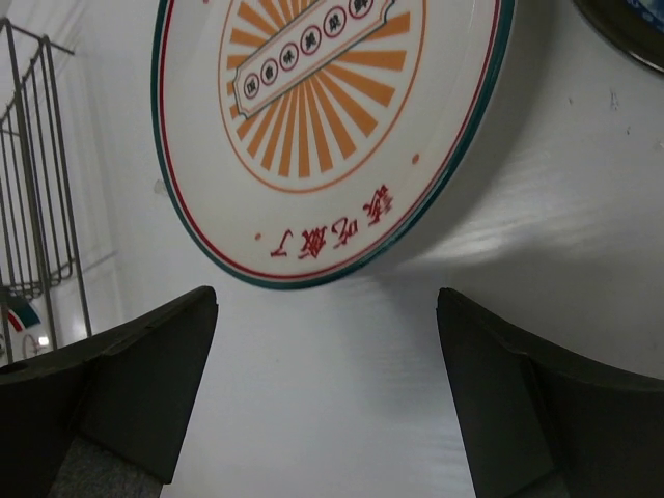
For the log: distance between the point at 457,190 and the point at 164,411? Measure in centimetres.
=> About 11.5 cm.
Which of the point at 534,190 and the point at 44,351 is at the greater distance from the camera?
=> The point at 44,351.
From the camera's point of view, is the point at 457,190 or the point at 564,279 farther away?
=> The point at 457,190.
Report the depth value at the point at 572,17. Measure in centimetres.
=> About 11.9 cm.
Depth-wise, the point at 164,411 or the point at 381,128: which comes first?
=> The point at 164,411.
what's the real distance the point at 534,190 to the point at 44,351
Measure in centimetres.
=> About 47.9 cm.
